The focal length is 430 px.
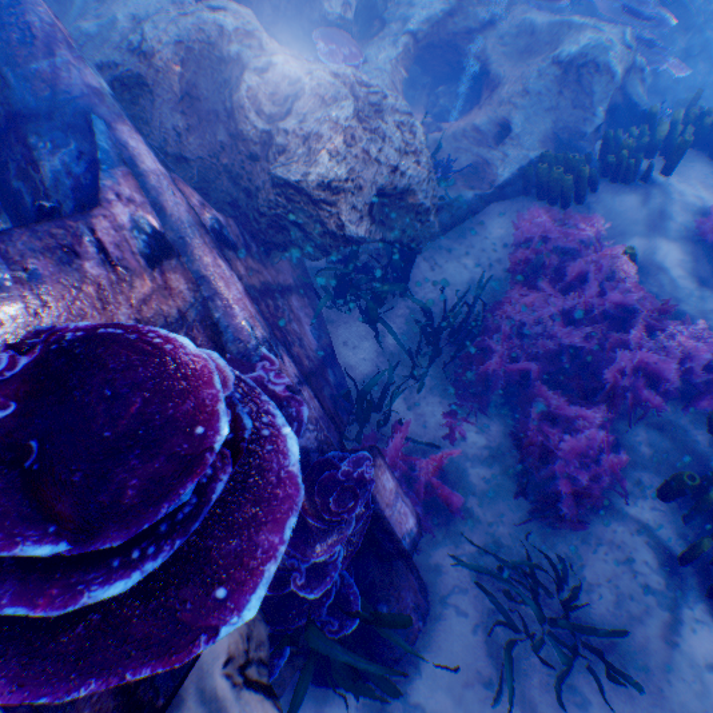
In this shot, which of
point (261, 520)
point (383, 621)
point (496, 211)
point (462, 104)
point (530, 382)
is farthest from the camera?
point (462, 104)

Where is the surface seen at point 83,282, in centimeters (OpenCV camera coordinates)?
(-174, -48, 268)

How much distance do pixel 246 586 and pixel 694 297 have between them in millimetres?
6427

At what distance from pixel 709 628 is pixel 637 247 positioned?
14.7 ft

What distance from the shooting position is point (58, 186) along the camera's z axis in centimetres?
335

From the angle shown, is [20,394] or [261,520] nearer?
[20,394]

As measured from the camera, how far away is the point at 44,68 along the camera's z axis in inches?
132

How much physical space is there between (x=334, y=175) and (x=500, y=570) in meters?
3.98

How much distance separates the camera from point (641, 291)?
5451 mm

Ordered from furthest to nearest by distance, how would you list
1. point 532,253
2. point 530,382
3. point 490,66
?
point 490,66 > point 532,253 > point 530,382

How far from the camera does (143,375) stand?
1924 mm

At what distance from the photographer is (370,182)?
3934 mm

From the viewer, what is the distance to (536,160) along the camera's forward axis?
21.2 feet

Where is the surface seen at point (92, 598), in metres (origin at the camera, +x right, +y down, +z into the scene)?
(-1.06, 0.97, 1.75)

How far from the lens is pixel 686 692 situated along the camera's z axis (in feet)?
11.9

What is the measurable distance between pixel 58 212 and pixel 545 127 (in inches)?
263

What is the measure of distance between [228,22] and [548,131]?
4.93 meters

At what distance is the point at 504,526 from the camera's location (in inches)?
186

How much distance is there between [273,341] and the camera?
3.93 m

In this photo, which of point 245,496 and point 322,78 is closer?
point 245,496

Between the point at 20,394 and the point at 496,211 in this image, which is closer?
the point at 20,394

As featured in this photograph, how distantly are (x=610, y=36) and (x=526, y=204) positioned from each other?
2904mm

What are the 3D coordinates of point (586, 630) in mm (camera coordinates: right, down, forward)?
(1991, 2365, 3839)
